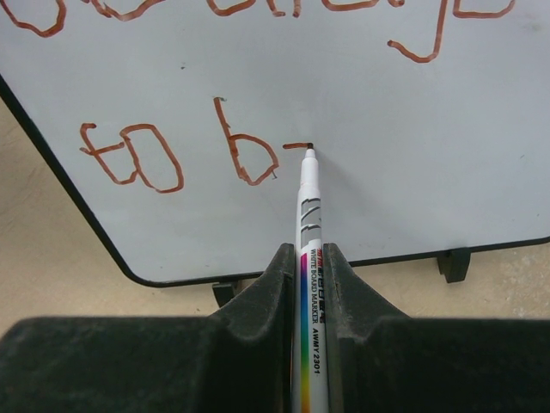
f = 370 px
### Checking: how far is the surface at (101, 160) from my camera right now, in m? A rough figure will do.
0.19 metres

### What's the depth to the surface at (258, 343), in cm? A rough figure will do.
4 centimetres

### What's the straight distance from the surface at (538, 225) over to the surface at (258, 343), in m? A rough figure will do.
0.24 metres

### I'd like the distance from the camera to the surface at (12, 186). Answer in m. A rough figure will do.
0.30 metres

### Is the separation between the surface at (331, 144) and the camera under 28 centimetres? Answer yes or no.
yes

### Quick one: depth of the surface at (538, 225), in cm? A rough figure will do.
21 centimetres

